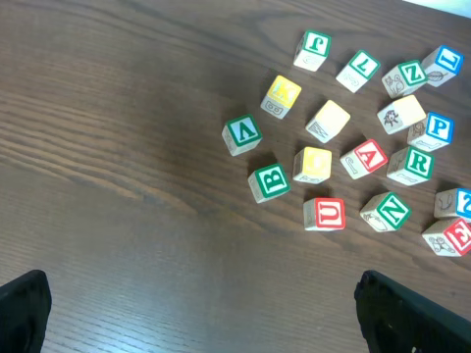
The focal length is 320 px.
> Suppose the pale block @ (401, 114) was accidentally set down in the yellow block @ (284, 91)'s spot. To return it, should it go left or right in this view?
right
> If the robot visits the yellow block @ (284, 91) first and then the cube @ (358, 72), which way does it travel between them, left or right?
right
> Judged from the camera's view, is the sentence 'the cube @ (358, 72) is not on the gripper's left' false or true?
true
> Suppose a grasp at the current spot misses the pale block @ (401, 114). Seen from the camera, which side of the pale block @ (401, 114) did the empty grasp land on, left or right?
left
